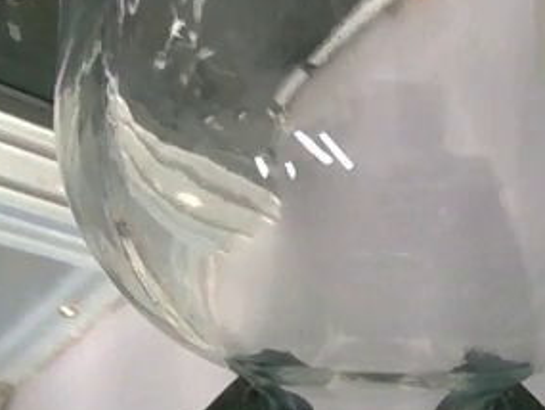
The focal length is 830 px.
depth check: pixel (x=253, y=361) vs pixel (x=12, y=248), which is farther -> pixel (x=12, y=248)
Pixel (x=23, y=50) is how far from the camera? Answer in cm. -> 36.0
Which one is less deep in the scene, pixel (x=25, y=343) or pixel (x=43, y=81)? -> pixel (x=43, y=81)
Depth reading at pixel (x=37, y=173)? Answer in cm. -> 42.7
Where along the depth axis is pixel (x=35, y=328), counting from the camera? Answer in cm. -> 59.3
